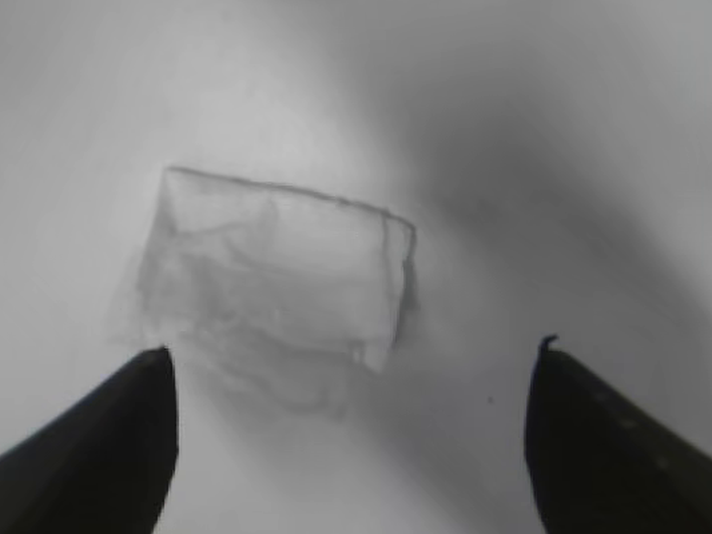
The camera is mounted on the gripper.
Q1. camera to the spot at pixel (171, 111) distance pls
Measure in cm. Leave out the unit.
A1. 16.0

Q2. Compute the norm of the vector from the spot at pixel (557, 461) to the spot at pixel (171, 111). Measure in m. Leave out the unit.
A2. 0.117

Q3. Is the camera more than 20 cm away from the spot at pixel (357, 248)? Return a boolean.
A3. False

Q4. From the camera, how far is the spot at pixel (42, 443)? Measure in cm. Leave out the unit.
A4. 8.6

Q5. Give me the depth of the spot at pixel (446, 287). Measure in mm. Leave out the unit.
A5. 167

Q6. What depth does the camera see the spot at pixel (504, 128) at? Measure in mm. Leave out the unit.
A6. 158

